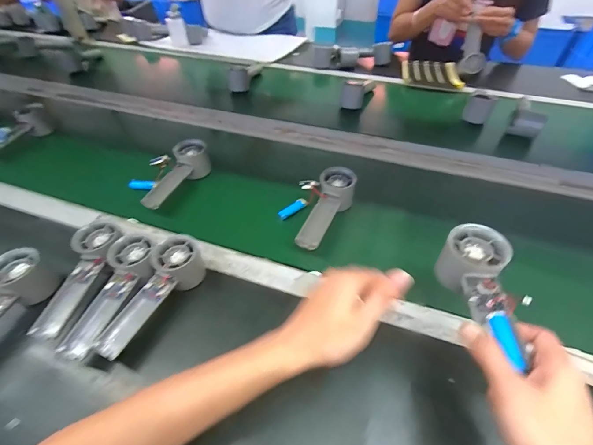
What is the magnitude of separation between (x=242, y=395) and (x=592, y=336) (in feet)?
1.892

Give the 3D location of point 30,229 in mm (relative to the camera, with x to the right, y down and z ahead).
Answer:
(-424, 11, 477)

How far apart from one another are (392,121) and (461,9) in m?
0.351

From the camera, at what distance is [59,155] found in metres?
0.738

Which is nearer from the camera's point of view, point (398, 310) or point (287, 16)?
point (398, 310)

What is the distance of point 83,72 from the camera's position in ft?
3.102

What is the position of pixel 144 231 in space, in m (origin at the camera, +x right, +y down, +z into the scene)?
(-0.240, 0.014, 0.474)

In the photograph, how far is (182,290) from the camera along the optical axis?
1.288 feet

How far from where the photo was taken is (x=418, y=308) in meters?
0.387

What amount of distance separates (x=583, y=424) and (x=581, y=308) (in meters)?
0.426

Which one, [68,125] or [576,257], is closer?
[576,257]

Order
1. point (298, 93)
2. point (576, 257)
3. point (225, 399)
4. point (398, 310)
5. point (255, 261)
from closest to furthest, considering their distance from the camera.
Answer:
point (225, 399)
point (398, 310)
point (255, 261)
point (576, 257)
point (298, 93)

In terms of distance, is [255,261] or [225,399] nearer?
[225,399]

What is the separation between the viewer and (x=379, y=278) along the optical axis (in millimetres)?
283

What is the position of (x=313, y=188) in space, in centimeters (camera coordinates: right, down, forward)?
(2.7, -5.5, 48.6)

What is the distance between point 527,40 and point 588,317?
2.836 ft

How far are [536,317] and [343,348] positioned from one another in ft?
1.610

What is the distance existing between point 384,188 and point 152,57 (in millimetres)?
1029

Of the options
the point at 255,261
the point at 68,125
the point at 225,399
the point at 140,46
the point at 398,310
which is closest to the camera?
the point at 225,399

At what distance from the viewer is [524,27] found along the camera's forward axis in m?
0.887

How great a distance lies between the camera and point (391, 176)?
639 mm

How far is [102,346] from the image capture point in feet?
1.094

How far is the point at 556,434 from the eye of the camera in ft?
0.632
